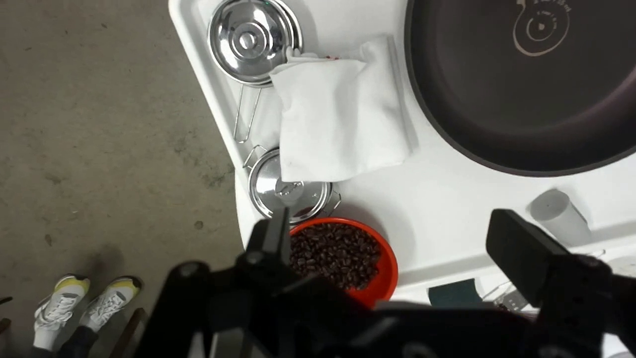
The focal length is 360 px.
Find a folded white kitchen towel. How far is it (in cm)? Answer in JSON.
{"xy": [343, 117], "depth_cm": 40.3}
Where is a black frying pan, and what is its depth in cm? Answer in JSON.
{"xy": [521, 89], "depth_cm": 41.9}
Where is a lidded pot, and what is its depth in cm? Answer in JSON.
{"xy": [270, 185], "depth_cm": 45.4}
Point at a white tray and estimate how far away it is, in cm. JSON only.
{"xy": [442, 216], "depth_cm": 49.7}
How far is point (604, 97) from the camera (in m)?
0.415
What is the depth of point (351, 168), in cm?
42.7
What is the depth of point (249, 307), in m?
0.101
